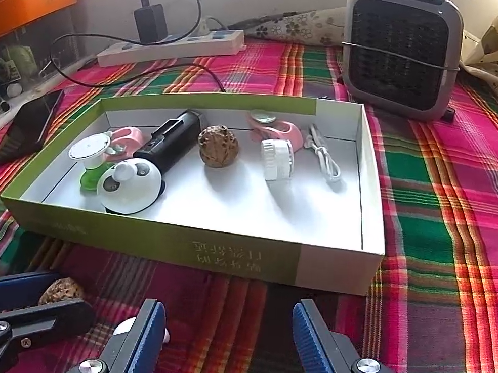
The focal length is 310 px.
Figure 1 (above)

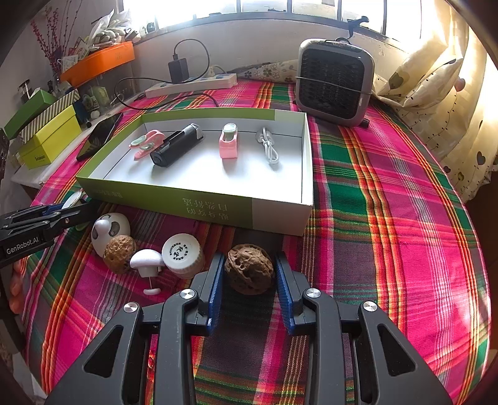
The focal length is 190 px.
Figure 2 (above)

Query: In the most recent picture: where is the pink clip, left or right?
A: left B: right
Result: A
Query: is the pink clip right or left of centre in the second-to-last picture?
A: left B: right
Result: A
